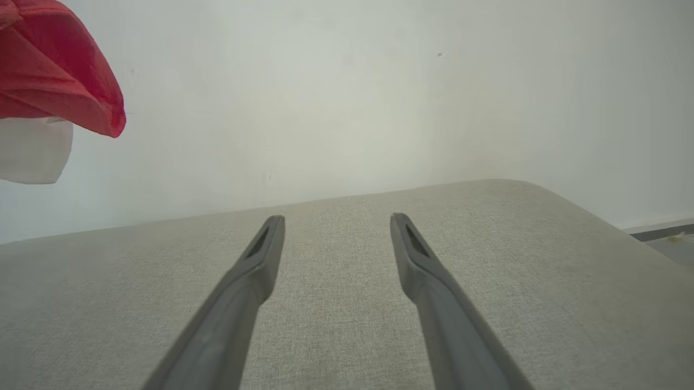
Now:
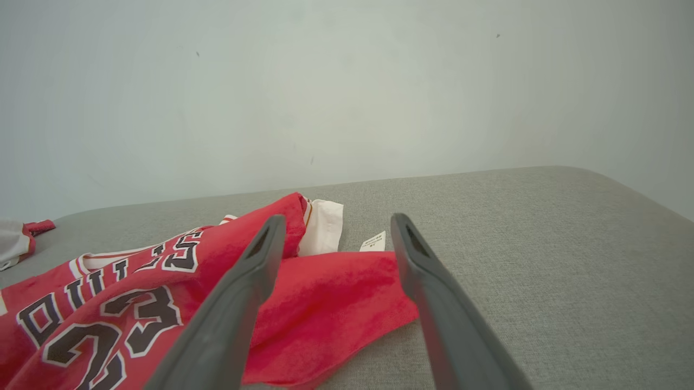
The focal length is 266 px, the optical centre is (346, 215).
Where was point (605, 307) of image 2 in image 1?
[539, 331]
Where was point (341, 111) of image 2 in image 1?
[289, 129]
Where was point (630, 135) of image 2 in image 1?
[566, 146]
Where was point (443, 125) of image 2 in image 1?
[392, 141]
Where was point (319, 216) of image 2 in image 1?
hidden
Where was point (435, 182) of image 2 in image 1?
[383, 200]
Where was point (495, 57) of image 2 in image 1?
[437, 75]
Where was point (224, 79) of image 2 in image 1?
[161, 96]
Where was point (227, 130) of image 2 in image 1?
[168, 149]
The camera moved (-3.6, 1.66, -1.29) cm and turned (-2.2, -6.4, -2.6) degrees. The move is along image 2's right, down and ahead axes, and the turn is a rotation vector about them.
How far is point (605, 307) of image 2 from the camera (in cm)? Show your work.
In image 1: (539, 331)
Lens distortion: too large to triangulate
Depth ≈ 19.2 cm
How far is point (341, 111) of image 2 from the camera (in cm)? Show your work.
In image 1: (289, 129)
Lens distortion: small
Without the rotation = (289, 129) rotated by (2.2, 6.4, 2.6) degrees = (323, 117)
Disparity in x = 323 − 341 = -18 px
Pixels from centre = 323 − 346 = -23 px
Depth = (focal length × move right − pixels from centre × move ahead) / disparity = (266 × (-3.6) − (-23) × (-1.29)) / (-18) = (-957.6 − 29.67) / (-18) = -987.27 / (-18) = 54.8 cm
